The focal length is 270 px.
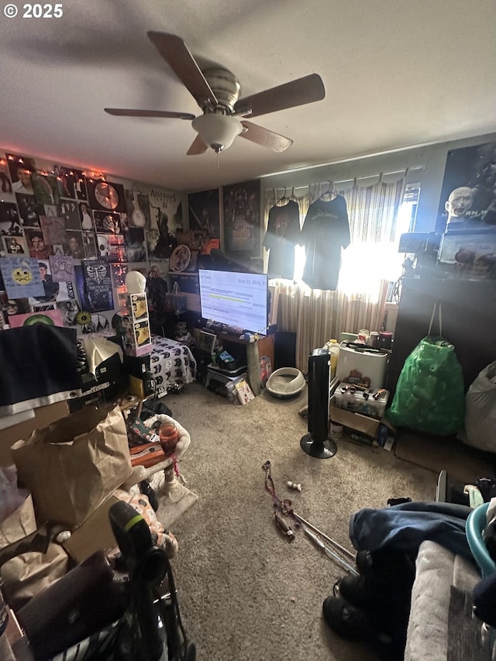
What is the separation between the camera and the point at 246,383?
2793 millimetres

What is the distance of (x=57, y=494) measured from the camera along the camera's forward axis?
3.34 ft

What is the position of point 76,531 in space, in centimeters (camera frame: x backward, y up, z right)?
(-105, -78, -67)

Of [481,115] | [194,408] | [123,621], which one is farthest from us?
[194,408]

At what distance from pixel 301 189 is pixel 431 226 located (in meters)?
1.25

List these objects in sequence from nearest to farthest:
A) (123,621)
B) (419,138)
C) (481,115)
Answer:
(123,621) < (481,115) < (419,138)

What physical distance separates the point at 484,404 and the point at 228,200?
3.14 m

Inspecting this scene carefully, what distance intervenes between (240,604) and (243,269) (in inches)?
104

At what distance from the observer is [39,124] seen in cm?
169

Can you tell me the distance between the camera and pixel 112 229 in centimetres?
299

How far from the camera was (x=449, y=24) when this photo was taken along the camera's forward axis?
3.09 feet

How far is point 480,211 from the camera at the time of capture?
192cm

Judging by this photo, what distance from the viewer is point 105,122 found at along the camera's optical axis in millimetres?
1656

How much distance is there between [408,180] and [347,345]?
1447 mm

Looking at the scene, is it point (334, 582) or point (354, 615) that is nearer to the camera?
point (354, 615)

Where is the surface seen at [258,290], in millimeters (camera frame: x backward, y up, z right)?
(-2600, 390, 101)

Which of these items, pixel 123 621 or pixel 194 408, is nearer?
pixel 123 621

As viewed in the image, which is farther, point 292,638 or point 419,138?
point 419,138

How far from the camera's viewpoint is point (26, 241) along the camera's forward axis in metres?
2.43

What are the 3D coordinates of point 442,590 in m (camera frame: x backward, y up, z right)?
(-0.67, -0.65, 0.49)

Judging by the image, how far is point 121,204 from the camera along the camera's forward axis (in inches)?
119

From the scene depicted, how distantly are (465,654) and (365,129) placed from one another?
2387 millimetres

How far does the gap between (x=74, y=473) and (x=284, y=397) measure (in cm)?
201
